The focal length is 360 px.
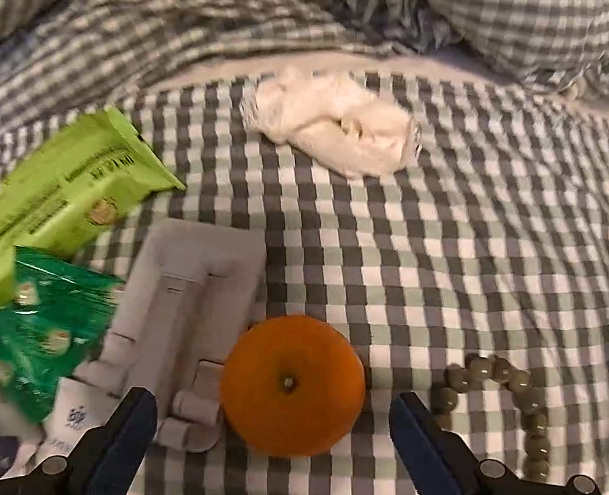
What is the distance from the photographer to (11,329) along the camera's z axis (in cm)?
13.2

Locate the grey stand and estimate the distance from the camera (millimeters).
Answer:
[182,315], 145 millimeters

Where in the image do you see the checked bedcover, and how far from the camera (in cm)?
(478, 268), 17.1 cm

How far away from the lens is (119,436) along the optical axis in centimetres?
7.4

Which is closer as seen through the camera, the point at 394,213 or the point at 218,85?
the point at 394,213

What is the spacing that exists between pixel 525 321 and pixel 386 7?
25.4 cm

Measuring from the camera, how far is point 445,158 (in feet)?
0.68

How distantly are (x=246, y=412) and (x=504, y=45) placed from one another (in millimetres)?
290

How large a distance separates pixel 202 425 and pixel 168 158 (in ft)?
0.53

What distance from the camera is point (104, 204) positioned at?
17.5 cm

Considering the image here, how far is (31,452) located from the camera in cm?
11.3

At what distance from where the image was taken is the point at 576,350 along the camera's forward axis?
5.65 inches

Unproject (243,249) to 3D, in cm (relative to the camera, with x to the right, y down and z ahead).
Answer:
(-2.9, 0.1, 16.9)

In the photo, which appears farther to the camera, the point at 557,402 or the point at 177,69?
the point at 177,69

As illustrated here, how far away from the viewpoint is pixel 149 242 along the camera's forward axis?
0.552 ft

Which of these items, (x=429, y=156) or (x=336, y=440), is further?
(x=429, y=156)

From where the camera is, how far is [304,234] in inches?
7.19

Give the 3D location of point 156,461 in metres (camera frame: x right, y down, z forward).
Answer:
(-0.065, 0.093, 0.127)

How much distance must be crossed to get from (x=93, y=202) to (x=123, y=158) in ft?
0.10
